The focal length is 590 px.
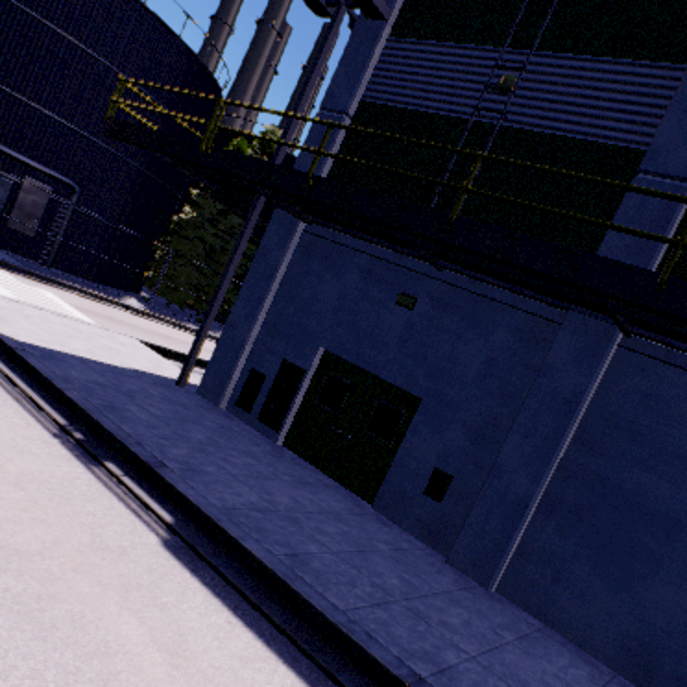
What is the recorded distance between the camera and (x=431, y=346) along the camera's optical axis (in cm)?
1165

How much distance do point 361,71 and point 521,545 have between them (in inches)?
438

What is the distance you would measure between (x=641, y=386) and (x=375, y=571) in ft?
16.8

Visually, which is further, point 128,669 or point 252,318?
point 252,318

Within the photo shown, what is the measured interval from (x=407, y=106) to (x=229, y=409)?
26.2 feet

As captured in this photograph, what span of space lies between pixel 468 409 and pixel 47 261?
972 inches

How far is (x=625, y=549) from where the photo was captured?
842cm

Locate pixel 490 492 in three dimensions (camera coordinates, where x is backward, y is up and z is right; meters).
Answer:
(-9.82, -2.61, 2.58)

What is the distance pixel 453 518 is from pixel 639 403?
3.81 meters

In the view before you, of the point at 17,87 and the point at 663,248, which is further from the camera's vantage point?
the point at 17,87

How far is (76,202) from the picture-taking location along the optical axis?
1163 inches

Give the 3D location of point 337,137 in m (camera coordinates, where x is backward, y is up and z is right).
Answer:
(-14.57, 4.60, -0.04)

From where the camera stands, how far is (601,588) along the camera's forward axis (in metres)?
8.46

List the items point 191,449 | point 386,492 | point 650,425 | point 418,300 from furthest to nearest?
point 418,300
point 386,492
point 191,449
point 650,425

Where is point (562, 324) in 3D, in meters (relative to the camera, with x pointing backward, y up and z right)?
(-9.92, 0.30, 3.79)

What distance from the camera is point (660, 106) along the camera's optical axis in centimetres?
1016

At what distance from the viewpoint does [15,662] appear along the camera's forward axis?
435 cm

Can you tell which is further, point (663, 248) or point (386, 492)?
point (386, 492)

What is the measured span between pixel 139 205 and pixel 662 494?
98.9ft

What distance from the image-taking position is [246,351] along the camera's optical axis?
48.2 ft

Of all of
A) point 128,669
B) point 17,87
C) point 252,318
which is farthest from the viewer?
point 17,87

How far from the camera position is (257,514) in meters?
8.57

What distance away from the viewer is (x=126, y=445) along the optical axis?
9186 mm
